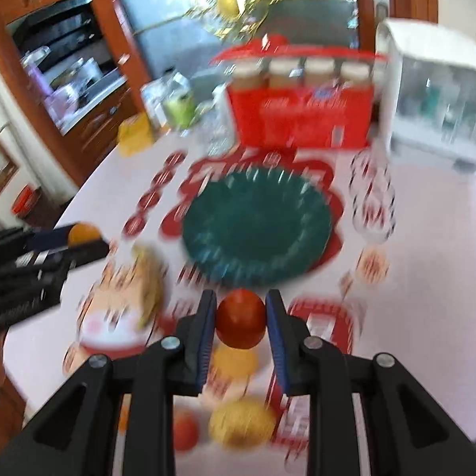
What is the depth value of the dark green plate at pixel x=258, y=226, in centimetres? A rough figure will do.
The depth of the dark green plate at pixel x=258, y=226 is 40 centimetres.
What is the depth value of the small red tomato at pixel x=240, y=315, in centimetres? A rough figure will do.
From the lens, the small red tomato at pixel x=240, y=315 is about 11 centimetres away.
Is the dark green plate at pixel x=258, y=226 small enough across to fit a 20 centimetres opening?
No.
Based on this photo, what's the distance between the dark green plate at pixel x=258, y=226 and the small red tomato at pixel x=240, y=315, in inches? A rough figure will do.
The estimated distance from the small red tomato at pixel x=240, y=315 to the dark green plate at pixel x=258, y=226 is 12 inches.
